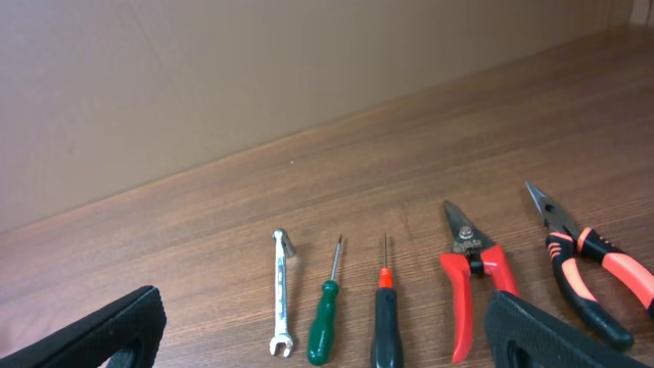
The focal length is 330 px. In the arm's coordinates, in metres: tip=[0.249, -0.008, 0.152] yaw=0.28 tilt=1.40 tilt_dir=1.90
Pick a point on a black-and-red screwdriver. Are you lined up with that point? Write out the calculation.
Black-and-red screwdriver: at (383, 317)
Spot straight below the gripper: below the picture
Offset right in the picture: about -0.001 m
Offset up in the picture: about 0.092 m
Picture right, in the arm's axes = (cos(yaw), sin(yaw)) = (cos(0.28), sin(0.28)) = (0.961, 0.276)
Picture up, in the arm's axes = (-sin(yaw), cos(yaw)) = (-0.276, 0.961)
Move = offset right * picture right + offset up * picture up = -0.001 * (0.961, 0.276) + 0.092 * (-0.276, 0.961) = (-0.026, 0.088) m
New position = tip + move = (0.249, -0.008) + (-0.026, 0.088) = (0.223, 0.080) m
Length of the move = sqrt((-0.026)^2 + 0.088^2) = 0.092 m
Lined up (within 0.02 m)? 0.092 >= 0.02, so no
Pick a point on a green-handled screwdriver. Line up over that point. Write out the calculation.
Green-handled screwdriver: at (327, 307)
Spot straight below the gripper: below the picture
Offset right in the picture: about -0.047 m
Offset up in the picture: about 0.112 m
Picture right, in the arm's axes = (cos(yaw), sin(yaw)) = (cos(0.28), sin(0.28)) = (0.961, 0.276)
Picture up, in the arm's axes = (-sin(yaw), cos(yaw)) = (-0.276, 0.961)
Move = offset right * picture right + offset up * picture up = -0.047 * (0.961, 0.276) + 0.112 * (-0.276, 0.961) = (-0.076, 0.095) m
New position = tip + move = (0.249, -0.008) + (-0.076, 0.095) = (0.173, 0.087) m
Length of the move = sqrt((-0.076)^2 + 0.095^2) = 0.122 m
Lined up before the move (within 0.02 m)? 0.122 >= 0.02, so no
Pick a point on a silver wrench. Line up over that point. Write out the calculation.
Silver wrench: at (280, 291)
Spot straight below the gripper: below the picture
Offset right in the picture: about -0.093 m
Offset up in the picture: about 0.139 m
Picture right, in the arm's axes = (cos(yaw), sin(yaw)) = (cos(0.28), sin(0.28)) = (0.961, 0.276)
Picture up, in the arm's axes = (-sin(yaw), cos(yaw)) = (-0.276, 0.961)
Move = offset right * picture right + offset up * picture up = -0.093 * (0.961, 0.276) + 0.139 * (-0.276, 0.961) = (-0.128, 0.108) m
New position = tip + move = (0.249, -0.008) + (-0.128, 0.108) = (0.121, 0.100) m
Length of the move = sqrt((-0.128)^2 + 0.108^2) = 0.167 m
Lined up before the move (within 0.02 m)? 0.167 >= 0.02, so no
